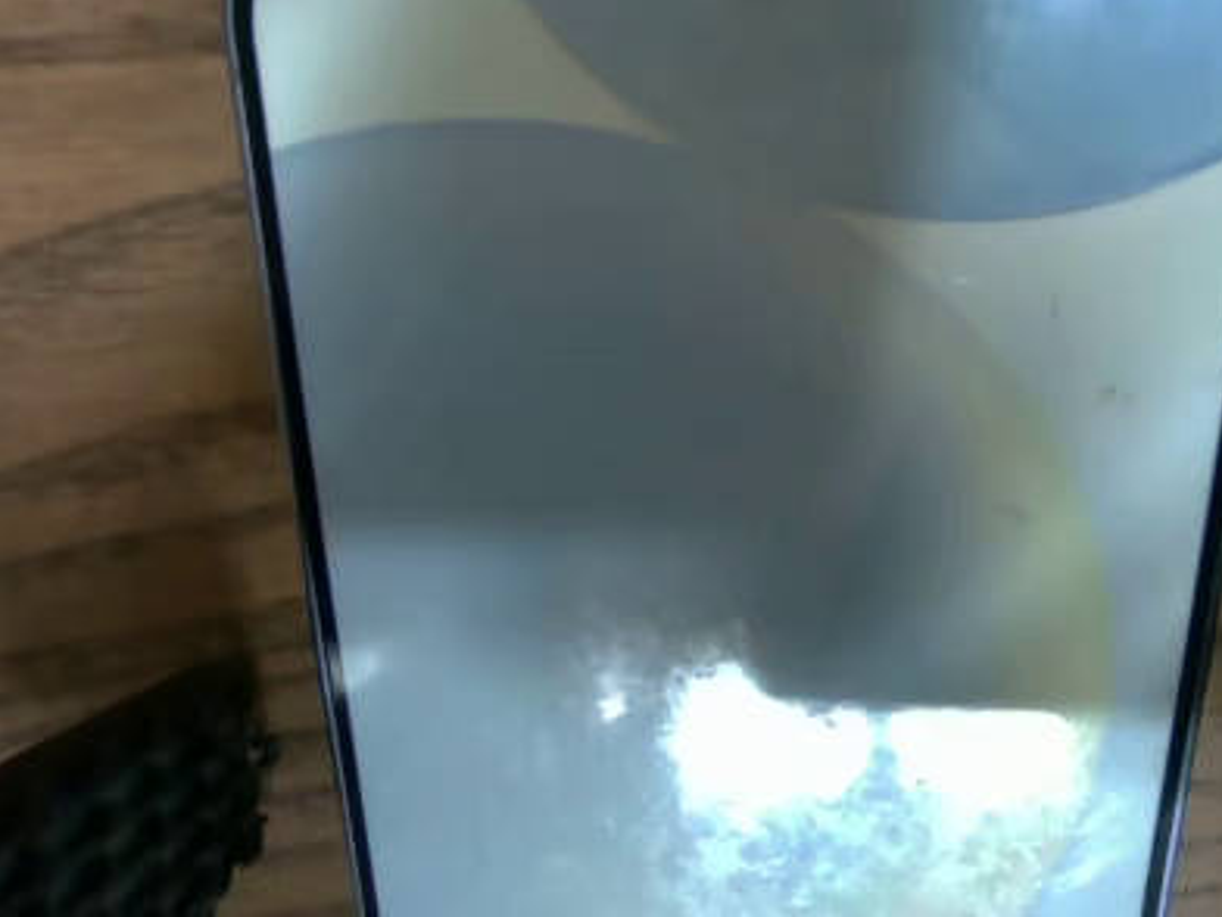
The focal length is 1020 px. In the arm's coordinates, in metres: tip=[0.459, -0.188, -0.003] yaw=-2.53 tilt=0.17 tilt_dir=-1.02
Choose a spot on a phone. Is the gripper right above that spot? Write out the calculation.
Phone: at (774, 169)
Going straight down, the gripper lands at: (734, 716)
Error right in the picture ~ 0.002 m
Error up in the picture ~ 0.051 m
Picture right, in the arm's axes = (cos(yaw), sin(yaw)) = (cos(-2.53), sin(-2.53)) = (-0.819, -0.574)
Picture up, in the arm's axes = (-sin(yaw), cos(yaw)) = (0.574, -0.819)
Move = error right * picture right + error up * picture up = 0.002 * (-0.819, -0.574) + 0.051 * (0.574, -0.819) = (0.028, -0.043) m
Goal = tip + move = (0.459, -0.188) + (0.028, -0.043) = (0.487, -0.231) m
Distance to move = sqrt(0.028**2 + (-0.043)**2) = 0.051 m
Lined up (within 0.02 m)? 0.051 >= 0.02, so no
